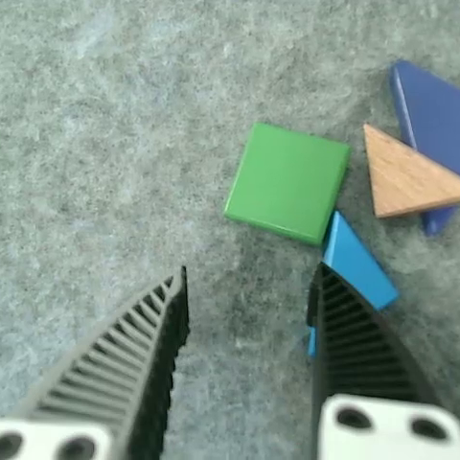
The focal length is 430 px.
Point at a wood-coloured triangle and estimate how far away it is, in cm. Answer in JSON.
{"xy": [408, 176], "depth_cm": 12.7}
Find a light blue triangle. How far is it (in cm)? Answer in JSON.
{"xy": [358, 269], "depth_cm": 12.7}
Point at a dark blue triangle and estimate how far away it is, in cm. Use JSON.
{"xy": [450, 119], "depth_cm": 13.6}
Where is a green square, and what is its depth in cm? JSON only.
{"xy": [287, 183], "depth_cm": 13.6}
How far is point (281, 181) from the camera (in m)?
0.136
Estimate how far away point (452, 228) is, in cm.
13.8
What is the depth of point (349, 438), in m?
0.069
